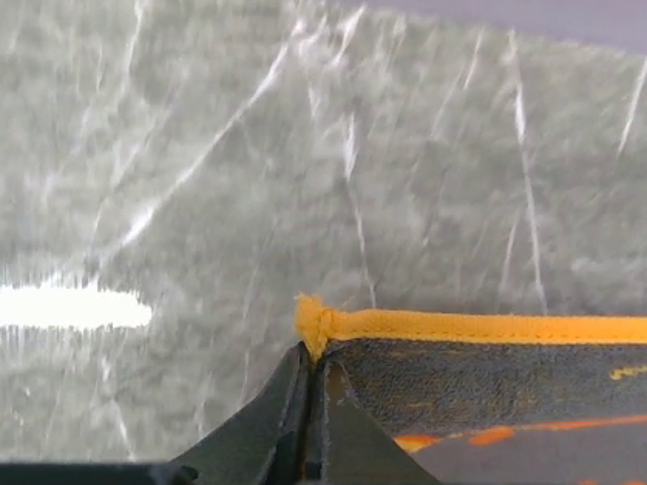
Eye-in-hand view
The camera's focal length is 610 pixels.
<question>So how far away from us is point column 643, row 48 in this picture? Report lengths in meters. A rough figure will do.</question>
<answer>0.35 meters</answer>
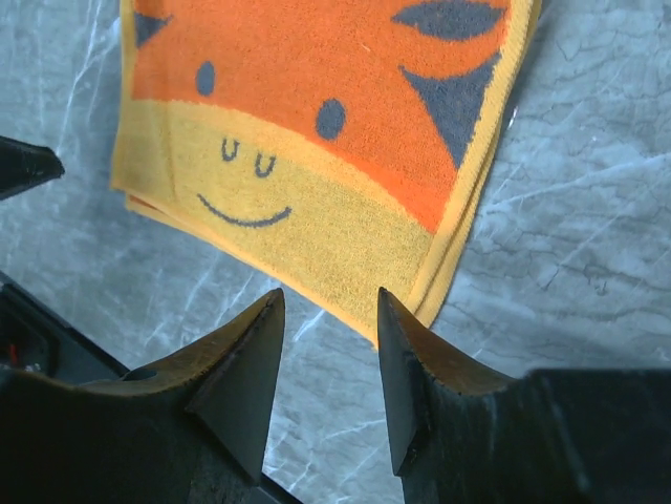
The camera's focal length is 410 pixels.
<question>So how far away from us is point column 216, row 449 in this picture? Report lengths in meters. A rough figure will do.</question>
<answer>0.07 meters</answer>
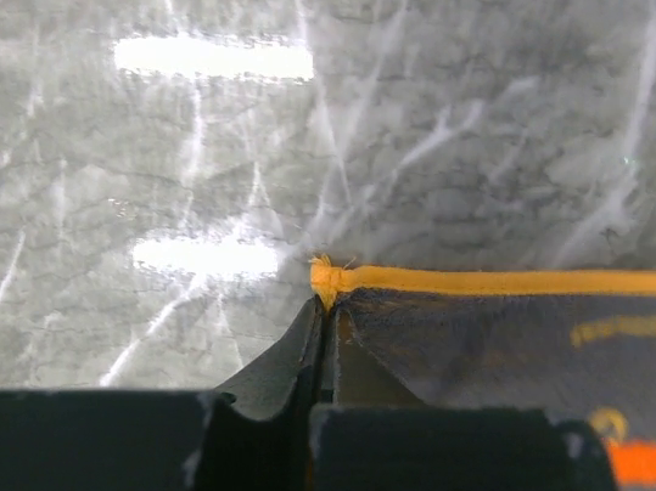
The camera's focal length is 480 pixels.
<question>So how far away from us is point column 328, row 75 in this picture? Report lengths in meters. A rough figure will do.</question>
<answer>0.13 meters</answer>
